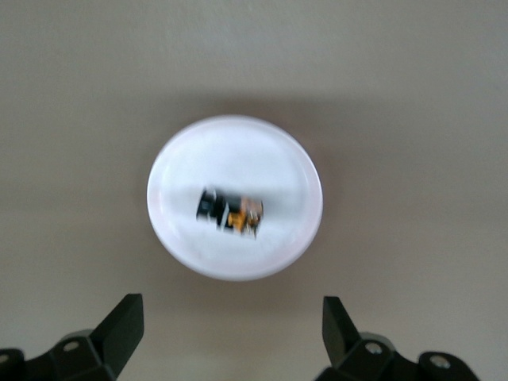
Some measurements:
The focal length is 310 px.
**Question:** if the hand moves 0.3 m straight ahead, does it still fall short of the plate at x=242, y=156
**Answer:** no

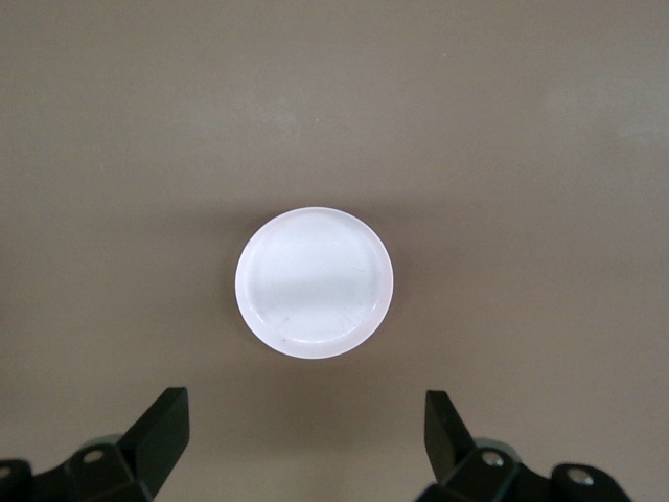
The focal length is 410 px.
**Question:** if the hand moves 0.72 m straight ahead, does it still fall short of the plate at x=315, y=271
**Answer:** no

